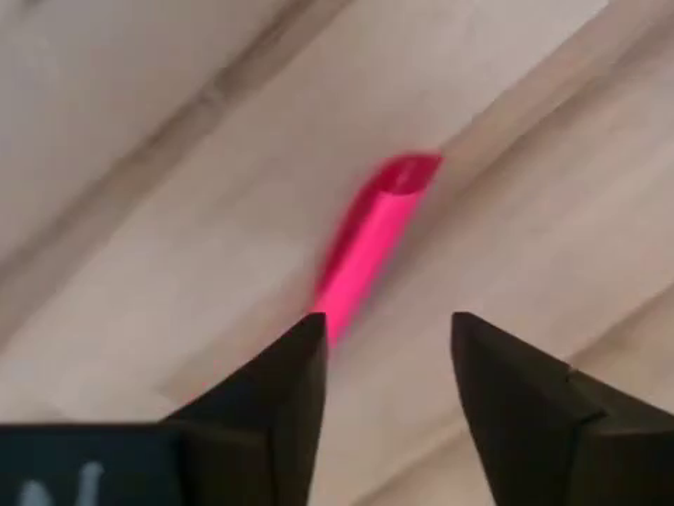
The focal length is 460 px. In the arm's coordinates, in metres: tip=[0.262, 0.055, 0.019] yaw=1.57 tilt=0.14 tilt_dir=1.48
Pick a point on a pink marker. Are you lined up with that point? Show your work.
Pink marker: pixel (391, 196)
Where the gripper would land: (371, 283)
Gap right in the picture ≈ 0.006 m
Gap up in the picture ≈ 0.027 m
Picture right, in the arm's axes = (cos(yaw), sin(yaw)) = (cos(1.57), sin(1.57)) = (0.001, 1.000)
Picture up, in the arm's axes = (-sin(yaw), cos(yaw)) = (-1.000, 0.001)
Move = gap right * picture right + gap up * picture up = 0.006 * (0.001, 1.000) + 0.027 * (-1.000, 0.001) = (-0.027, 0.006) m
Target = tip + move = (0.262, 0.055) + (-0.027, 0.006) = (0.235, 0.061) m
Length of the move = sqrt((-0.027)^2 + 0.006^2) = 0.028 m
Lined up (within 0.02 m)? 0.028 >= 0.02, so no
